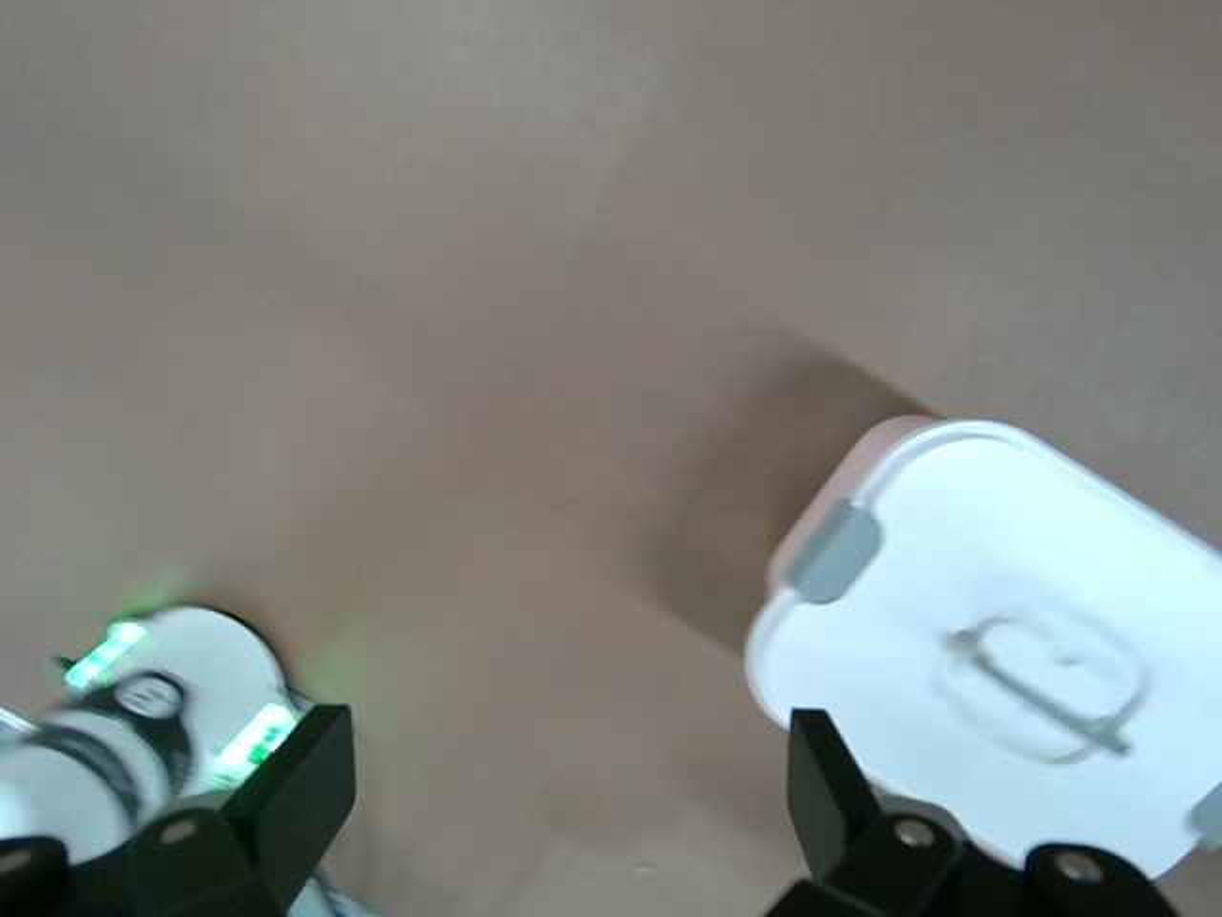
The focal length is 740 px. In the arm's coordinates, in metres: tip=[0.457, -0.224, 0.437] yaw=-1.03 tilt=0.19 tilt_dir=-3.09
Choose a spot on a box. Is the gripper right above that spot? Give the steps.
Box: pixel (993, 631)
Where the gripper would land: (652, 405)
Offset right in the image ≈ 0.215 m
Offset up in the image ≈ -0.116 m
Image right, in the arm's axes = (cos(yaw), sin(yaw)) = (cos(-1.03), sin(-1.03)) = (0.515, -0.857)
Image up, in the arm's axes = (-sin(yaw), cos(yaw)) = (0.857, 0.515)
Move = offset right × image right + offset up × image up = 0.215 × (0.515, -0.857) + (-0.116) × (0.857, 0.515) = (0.011, -0.244) m
Goal = tip + move = (0.457, -0.224) + (0.011, -0.244) = (0.468, -0.468) m
Distance to move = √(0.011² + (-0.244)²) = 0.244 m
Lined up (within 0.02 m)? 0.244 ≥ 0.02, so no
